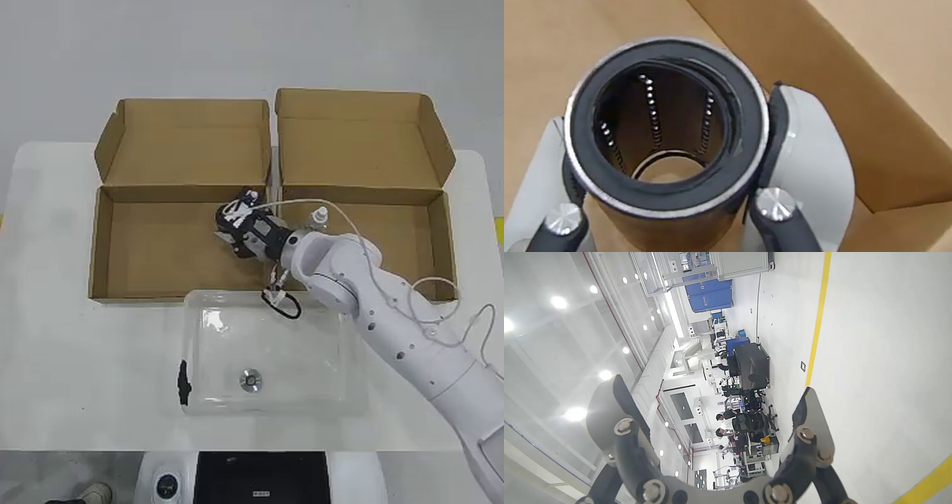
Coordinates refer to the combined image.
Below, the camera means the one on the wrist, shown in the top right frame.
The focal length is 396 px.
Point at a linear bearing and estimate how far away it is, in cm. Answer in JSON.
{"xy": [672, 215], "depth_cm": 9.3}
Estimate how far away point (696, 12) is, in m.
0.22
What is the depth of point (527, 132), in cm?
19.6
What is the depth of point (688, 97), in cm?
12.0
